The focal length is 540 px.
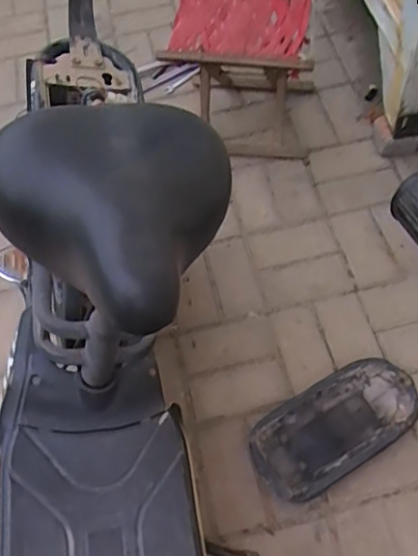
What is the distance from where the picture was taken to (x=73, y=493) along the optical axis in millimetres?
731

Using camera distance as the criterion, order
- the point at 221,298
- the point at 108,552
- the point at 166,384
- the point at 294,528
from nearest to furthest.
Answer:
the point at 108,552
the point at 294,528
the point at 166,384
the point at 221,298

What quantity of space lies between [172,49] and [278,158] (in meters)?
0.377

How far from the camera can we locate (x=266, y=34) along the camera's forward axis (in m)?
1.250

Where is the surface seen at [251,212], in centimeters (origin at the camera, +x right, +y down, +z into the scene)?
(10.4, -15.9, 131.4)

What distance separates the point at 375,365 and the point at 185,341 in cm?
39.3

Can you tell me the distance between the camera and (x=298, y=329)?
3.801 feet

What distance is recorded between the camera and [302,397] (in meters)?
1.042

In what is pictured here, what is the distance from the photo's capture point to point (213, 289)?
4.093 ft

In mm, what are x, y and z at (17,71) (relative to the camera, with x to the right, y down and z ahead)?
(-632, -682, 1789)

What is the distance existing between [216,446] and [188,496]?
299mm

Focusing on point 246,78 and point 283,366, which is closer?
point 283,366

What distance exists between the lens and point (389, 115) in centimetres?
128.9

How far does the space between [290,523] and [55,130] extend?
791 millimetres

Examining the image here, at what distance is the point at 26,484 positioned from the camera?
724 mm

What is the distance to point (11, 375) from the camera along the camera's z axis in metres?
0.782

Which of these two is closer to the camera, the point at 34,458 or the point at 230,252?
the point at 34,458

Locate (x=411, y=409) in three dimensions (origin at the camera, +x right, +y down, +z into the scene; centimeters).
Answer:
(38.4, 25.0, 101.7)

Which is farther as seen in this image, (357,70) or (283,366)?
(357,70)

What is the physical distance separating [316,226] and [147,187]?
85.7 cm

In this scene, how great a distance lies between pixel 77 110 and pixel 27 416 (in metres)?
0.441

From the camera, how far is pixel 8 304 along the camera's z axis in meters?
1.270

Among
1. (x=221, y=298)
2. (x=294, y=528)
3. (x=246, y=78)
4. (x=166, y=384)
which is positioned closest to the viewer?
(x=294, y=528)
